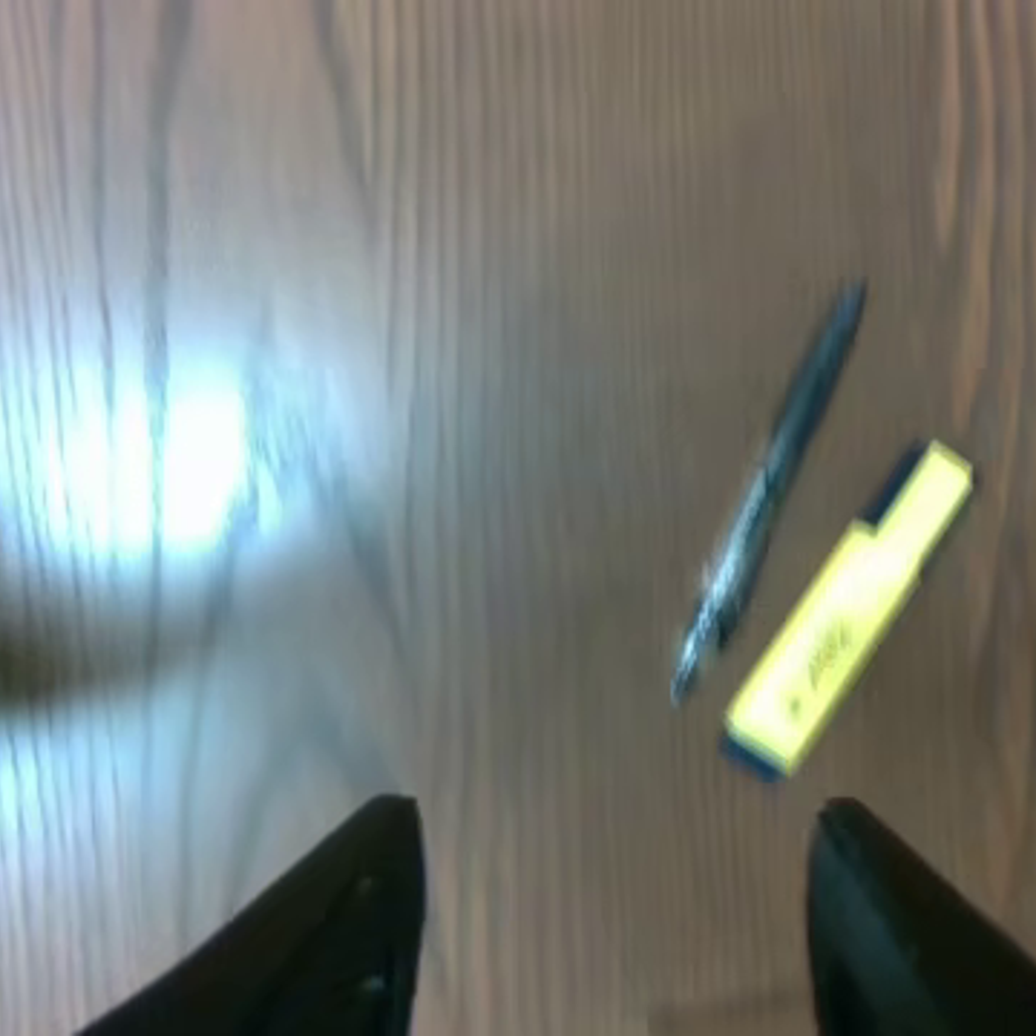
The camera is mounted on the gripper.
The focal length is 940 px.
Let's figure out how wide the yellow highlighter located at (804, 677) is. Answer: 2.8 centimeters
